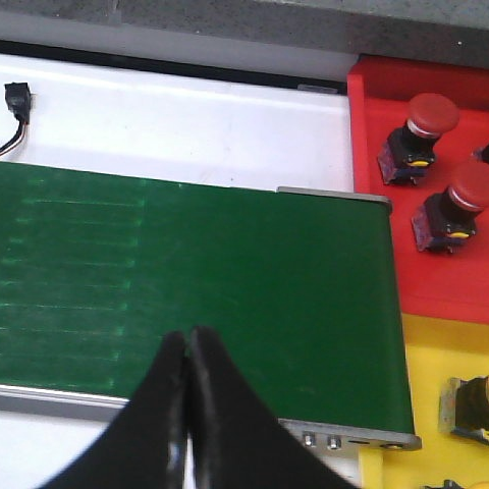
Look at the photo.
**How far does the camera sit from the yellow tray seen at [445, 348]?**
35.8 cm

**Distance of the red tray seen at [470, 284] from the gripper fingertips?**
34.2 cm

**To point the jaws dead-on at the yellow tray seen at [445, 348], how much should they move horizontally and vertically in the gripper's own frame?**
17.8 cm right, 13.1 cm down

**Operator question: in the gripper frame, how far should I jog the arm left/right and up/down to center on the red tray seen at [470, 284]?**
21.0 cm right, 10.1 cm down

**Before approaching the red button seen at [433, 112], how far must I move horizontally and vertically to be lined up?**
17.5 cm right, 2.3 cm up

